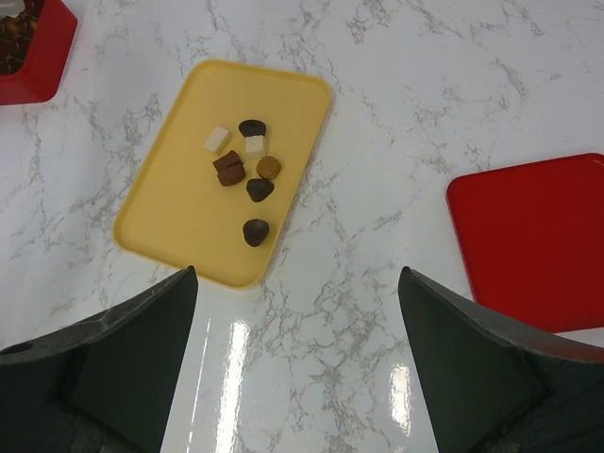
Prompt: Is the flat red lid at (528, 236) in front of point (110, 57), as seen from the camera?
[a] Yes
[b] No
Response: a

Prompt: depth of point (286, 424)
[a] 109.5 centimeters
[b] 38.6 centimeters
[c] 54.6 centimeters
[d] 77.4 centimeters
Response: b

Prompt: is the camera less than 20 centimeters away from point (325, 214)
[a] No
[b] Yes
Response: a

